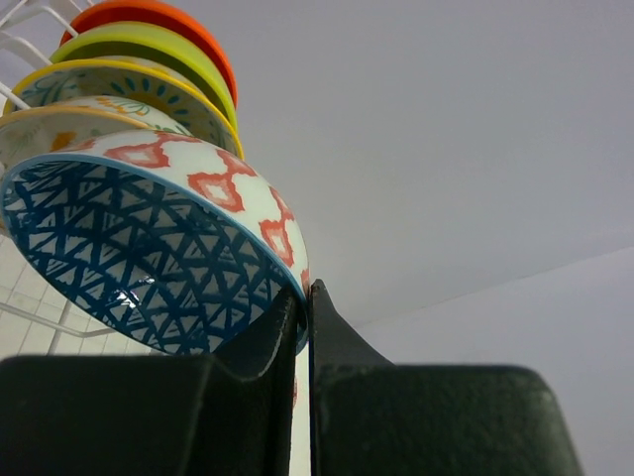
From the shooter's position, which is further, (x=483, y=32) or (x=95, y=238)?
(x=483, y=32)

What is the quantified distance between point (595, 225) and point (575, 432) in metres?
0.437

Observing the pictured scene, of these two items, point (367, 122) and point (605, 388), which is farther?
point (605, 388)

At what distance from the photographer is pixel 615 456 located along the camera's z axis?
74.6 cm

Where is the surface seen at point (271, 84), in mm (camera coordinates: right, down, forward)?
(-68, -205, 506)

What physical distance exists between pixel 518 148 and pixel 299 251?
2.019 ft

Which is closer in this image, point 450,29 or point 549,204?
point 450,29

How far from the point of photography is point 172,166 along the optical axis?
116 mm

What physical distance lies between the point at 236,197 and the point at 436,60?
0.469 m

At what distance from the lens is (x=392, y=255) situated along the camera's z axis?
2.807ft

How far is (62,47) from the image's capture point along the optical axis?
20.0 centimetres

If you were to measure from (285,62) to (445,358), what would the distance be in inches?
31.99

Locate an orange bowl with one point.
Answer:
(173, 15)

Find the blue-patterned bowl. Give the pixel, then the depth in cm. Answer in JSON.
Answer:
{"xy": [150, 249], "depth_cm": 18.4}

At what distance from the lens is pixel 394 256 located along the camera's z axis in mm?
860

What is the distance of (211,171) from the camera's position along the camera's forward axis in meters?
0.123

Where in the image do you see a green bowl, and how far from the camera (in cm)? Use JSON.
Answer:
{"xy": [150, 45], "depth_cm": 20.1}

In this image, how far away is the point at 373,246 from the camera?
82.1 cm

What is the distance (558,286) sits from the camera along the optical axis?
951 mm

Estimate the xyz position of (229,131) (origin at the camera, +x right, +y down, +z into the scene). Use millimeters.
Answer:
(-51, -60, 209)
